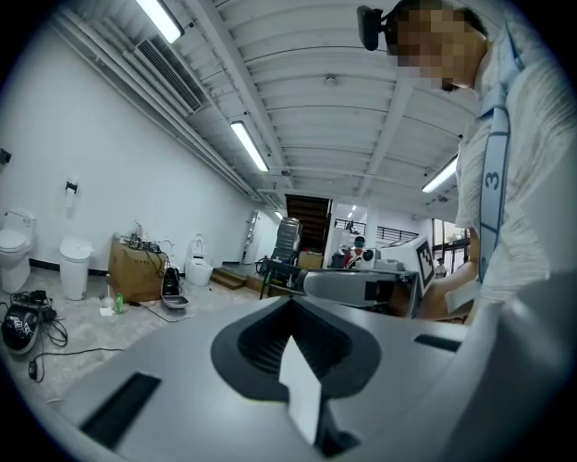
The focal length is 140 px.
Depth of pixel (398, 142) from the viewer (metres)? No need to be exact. 1.46 metres.
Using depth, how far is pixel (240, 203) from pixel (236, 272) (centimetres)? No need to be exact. 209 centimetres.
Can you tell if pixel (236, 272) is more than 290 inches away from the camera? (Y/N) N.
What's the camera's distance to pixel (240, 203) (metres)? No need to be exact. 4.16 metres.
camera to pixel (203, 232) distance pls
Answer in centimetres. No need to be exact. 295 centimetres.
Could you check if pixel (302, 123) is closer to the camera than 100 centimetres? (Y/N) N.
